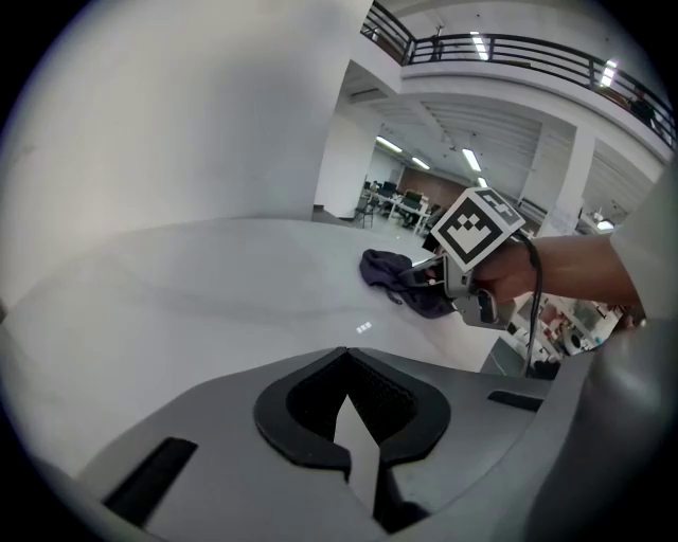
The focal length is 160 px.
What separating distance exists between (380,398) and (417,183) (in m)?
5.817

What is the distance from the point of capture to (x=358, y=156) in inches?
128.64

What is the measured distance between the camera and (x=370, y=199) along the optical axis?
14.347ft

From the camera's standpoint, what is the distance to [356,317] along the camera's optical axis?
203 mm

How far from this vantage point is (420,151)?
3882 millimetres

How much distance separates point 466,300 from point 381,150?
5.223 m

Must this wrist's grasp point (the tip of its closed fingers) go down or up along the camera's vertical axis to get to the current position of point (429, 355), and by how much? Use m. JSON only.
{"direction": "down", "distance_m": 0.057}

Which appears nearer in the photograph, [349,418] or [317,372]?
[317,372]

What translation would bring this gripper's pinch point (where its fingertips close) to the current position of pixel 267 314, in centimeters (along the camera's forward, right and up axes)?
(6.0, -9.5, 0.2)

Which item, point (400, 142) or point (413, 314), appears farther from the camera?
point (400, 142)

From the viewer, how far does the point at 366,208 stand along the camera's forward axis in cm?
418.7

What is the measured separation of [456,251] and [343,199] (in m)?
4.014

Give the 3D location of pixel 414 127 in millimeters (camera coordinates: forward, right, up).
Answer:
(2776, 1633, 3275)

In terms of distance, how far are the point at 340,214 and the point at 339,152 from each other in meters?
1.471

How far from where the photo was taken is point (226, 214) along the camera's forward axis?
33.2 cm

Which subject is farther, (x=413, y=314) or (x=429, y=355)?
(x=413, y=314)

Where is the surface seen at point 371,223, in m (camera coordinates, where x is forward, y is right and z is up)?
(4.216, 0.754, 1.250)

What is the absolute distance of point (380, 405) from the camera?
69 mm

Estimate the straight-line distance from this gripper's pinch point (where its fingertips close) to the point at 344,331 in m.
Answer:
0.074

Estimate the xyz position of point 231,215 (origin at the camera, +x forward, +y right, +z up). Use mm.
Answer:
(342, -279, 136)

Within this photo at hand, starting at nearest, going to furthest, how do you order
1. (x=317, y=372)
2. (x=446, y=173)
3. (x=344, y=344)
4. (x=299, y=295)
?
1. (x=317, y=372)
2. (x=344, y=344)
3. (x=299, y=295)
4. (x=446, y=173)

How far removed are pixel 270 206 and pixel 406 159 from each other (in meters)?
5.509

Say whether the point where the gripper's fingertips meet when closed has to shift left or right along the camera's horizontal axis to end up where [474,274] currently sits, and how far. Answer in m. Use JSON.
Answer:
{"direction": "right", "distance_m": 0.141}

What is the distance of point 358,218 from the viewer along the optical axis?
432.3 cm

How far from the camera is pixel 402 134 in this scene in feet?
11.028

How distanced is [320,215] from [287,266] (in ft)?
10.340

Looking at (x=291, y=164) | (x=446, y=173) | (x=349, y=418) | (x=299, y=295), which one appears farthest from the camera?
(x=446, y=173)
